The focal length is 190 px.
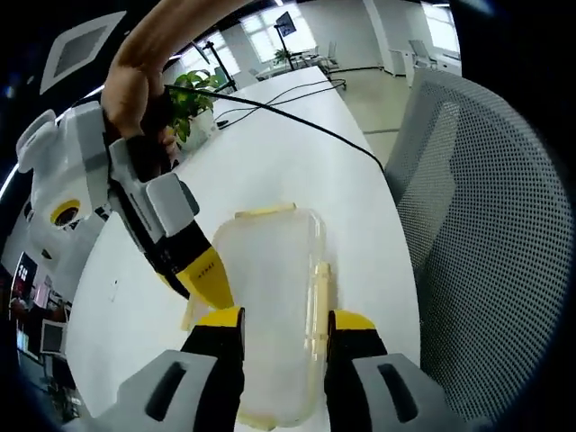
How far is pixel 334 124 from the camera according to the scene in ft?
1.287

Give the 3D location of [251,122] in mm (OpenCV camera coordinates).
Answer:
(-115, -343, 586)

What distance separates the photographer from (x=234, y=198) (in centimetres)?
33.5

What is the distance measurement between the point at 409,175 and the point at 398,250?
11.1cm

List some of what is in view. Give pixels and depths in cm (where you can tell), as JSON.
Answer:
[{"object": "white table", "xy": [296, 162], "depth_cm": 34.1}, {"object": "grey mesh chair", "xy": [486, 235]}, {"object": "black cable", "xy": [294, 118]}, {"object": "potted plant", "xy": [193, 103], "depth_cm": 52.4}, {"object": "clear plastic container", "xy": [271, 288]}]

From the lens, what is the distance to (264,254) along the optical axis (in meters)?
0.239

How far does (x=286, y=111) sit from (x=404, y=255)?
566 mm

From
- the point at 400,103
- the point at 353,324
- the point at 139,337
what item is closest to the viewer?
the point at 353,324

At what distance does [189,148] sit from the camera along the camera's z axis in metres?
0.639

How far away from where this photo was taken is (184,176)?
1.649 feet

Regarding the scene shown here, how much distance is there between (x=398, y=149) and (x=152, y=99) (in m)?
0.280

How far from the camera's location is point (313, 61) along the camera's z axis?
6.897 ft

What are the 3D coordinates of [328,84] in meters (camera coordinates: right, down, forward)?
(0.191, -0.611, 0.663)

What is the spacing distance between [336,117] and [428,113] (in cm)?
31.0

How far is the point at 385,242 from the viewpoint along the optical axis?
19.3cm

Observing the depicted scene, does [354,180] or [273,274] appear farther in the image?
[354,180]

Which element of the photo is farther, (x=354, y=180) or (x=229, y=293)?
(x=354, y=180)

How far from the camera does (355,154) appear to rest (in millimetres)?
302
